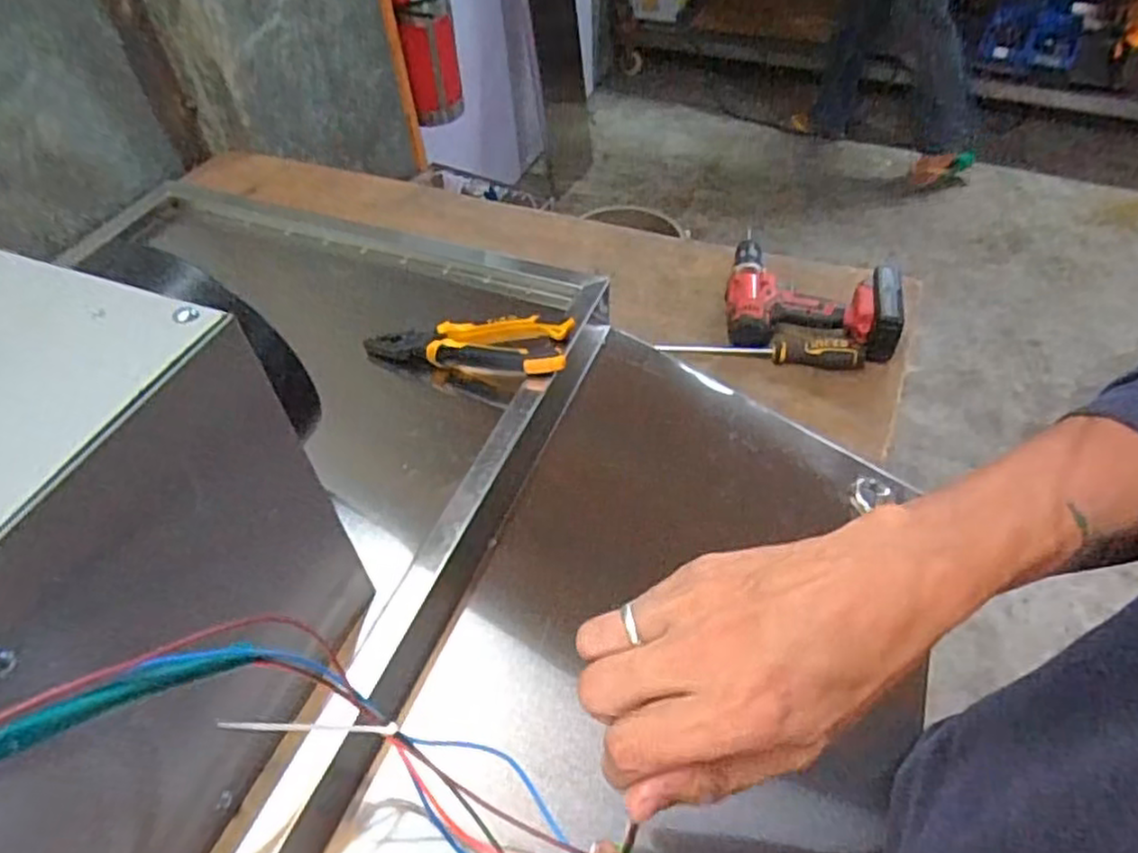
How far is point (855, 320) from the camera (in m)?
0.876
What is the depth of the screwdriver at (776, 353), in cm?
88.4
